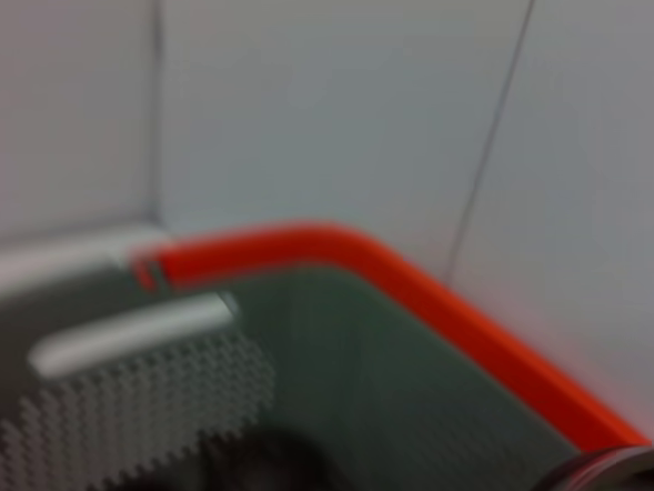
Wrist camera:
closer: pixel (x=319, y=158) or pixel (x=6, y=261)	pixel (x=319, y=158)
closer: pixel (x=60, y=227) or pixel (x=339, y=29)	pixel (x=339, y=29)
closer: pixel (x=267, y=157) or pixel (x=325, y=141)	pixel (x=325, y=141)
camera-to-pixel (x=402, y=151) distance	16.0 in
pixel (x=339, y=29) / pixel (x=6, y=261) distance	16.0 in
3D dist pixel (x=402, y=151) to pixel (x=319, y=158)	3.7 in
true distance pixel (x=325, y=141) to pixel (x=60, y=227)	12.7 in
